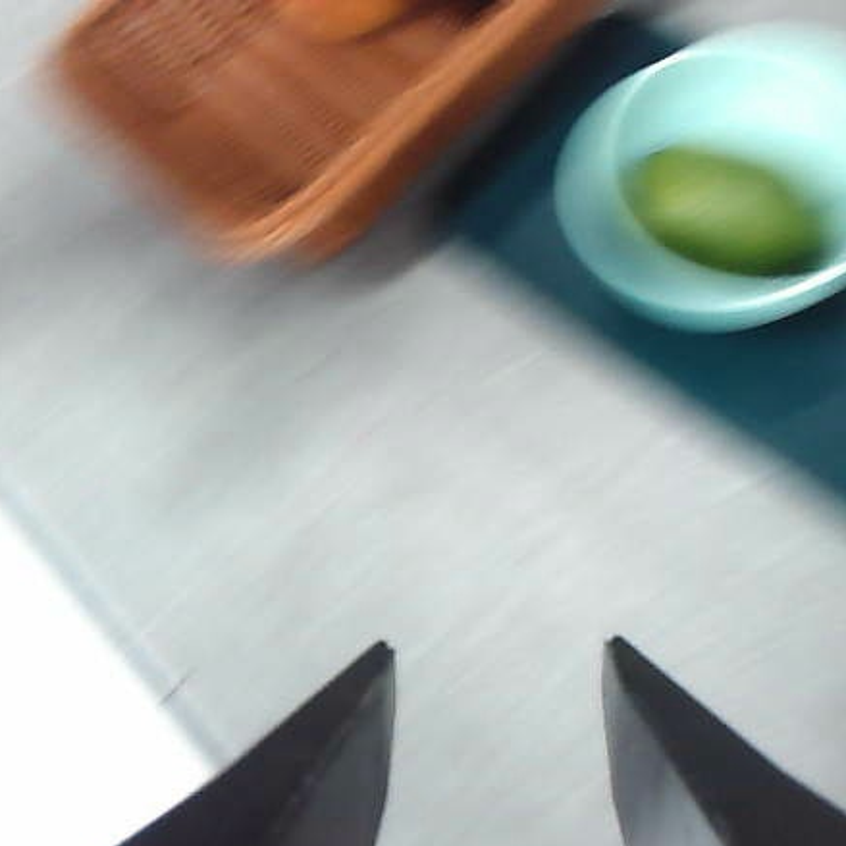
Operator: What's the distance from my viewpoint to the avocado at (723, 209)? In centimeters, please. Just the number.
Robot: 33.3
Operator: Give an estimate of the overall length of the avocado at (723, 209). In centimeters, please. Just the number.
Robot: 8.6
